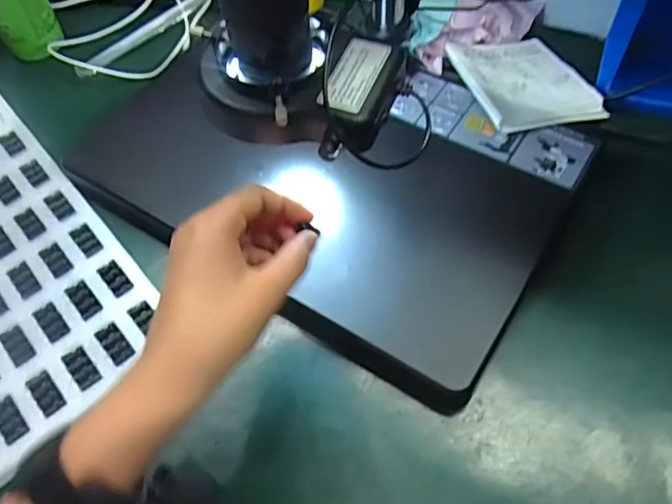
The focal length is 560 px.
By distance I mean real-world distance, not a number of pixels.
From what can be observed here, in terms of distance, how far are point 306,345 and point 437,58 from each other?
0.894ft

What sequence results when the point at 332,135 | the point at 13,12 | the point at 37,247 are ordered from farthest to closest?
1. the point at 13,12
2. the point at 37,247
3. the point at 332,135

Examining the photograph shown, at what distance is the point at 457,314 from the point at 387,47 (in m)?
0.177

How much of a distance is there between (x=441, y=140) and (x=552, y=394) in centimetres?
21.3

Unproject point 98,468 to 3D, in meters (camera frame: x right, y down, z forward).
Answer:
(-0.106, 0.096, 0.251)

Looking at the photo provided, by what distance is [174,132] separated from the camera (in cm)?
47.4

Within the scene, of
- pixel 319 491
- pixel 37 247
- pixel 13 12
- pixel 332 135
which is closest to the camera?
pixel 332 135

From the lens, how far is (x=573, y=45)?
53.1cm

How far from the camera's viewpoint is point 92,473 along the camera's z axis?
251mm

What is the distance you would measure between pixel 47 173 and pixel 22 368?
0.176m

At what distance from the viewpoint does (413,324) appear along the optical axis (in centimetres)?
37.8

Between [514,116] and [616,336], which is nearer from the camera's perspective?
[616,336]

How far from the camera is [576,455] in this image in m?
0.342

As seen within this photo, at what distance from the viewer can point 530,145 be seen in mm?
448

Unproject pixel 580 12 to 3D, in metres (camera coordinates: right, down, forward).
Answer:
(0.233, -0.228, 0.537)

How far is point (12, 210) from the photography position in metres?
0.455

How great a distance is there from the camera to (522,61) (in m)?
0.506

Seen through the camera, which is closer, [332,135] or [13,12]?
[332,135]

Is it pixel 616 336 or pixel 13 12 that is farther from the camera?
pixel 13 12

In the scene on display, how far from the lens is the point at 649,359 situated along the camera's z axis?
374mm

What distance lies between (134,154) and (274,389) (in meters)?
0.237

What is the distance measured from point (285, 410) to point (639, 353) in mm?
238

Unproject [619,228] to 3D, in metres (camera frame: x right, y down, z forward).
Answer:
(0.211, -0.018, 0.420)
